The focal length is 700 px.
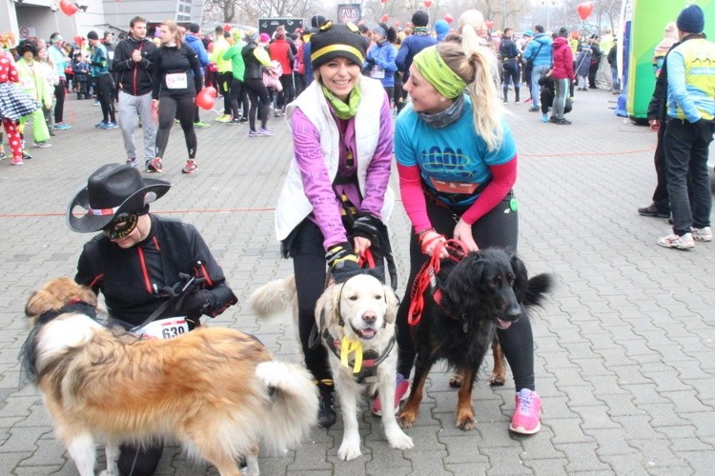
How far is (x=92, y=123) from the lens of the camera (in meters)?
17.5

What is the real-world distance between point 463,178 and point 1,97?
9.71 m

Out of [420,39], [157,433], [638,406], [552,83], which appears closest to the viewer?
[157,433]

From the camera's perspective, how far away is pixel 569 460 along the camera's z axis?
3.30 metres

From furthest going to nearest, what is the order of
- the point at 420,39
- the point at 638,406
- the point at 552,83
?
1. the point at 552,83
2. the point at 420,39
3. the point at 638,406

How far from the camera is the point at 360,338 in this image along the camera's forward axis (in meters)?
3.17

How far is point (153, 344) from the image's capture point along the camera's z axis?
2.98 meters

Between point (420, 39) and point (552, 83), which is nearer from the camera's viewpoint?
point (420, 39)

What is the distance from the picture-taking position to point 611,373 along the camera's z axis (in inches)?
165

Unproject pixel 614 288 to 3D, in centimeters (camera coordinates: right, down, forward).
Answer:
(206, 41, 561)

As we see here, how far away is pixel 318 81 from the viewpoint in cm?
344

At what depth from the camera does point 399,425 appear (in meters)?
3.66

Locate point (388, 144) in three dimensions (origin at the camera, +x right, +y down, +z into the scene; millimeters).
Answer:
(159, -479, 3595)

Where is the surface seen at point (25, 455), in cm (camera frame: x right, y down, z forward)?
(-164, 108, 352)

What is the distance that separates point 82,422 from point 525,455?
79.2 inches

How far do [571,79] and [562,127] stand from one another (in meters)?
1.06

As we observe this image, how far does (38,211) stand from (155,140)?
2.25 meters

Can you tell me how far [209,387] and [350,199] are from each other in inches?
49.1

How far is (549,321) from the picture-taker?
5.03m

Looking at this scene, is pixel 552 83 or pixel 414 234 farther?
pixel 552 83

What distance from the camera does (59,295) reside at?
310 centimetres

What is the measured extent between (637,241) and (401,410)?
4.04m

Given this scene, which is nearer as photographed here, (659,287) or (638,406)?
(638,406)
